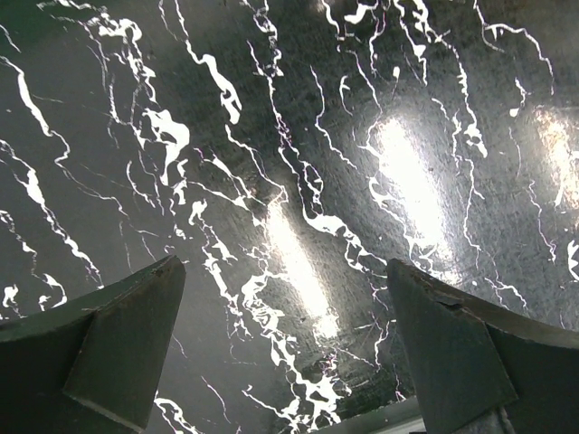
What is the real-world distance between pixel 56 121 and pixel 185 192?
114 mm

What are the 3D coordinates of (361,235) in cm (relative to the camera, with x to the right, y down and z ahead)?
(5.6, 1.2, 28.0)

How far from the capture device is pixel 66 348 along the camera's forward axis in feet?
0.235

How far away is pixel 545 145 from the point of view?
0.257 metres

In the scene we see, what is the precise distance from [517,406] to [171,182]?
0.859 feet

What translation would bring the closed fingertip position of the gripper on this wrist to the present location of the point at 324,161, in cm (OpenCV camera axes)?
(2.7, -6.4, 12.0)

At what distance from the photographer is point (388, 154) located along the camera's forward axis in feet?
0.870

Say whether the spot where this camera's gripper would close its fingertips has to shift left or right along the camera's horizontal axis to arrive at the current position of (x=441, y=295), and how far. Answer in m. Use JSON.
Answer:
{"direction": "right", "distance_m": 0.046}

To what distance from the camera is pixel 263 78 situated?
0.258 metres

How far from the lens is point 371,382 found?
0.308 metres

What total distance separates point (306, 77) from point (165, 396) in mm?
303

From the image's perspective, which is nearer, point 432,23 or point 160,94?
point 432,23

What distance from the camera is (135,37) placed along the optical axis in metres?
0.257

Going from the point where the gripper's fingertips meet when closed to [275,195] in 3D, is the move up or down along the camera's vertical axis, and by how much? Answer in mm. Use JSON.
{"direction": "up", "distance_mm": 39}

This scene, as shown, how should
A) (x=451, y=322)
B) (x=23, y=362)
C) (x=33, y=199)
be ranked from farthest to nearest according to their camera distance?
(x=33, y=199), (x=451, y=322), (x=23, y=362)

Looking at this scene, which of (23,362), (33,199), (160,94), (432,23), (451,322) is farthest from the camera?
(33,199)

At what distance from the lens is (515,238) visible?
0.897ft

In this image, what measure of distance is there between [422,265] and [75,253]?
0.948 feet

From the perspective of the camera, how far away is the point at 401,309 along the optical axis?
0.133 metres

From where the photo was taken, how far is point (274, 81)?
259 mm

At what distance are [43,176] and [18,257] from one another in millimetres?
77

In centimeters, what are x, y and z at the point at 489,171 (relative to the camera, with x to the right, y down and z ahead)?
(15.0, -3.7, 26.3)

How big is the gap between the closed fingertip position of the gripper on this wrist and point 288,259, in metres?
0.139

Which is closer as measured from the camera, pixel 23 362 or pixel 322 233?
pixel 23 362

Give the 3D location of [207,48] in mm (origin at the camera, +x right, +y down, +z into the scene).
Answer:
(-61, -126, 256)

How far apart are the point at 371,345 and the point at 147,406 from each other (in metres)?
0.225
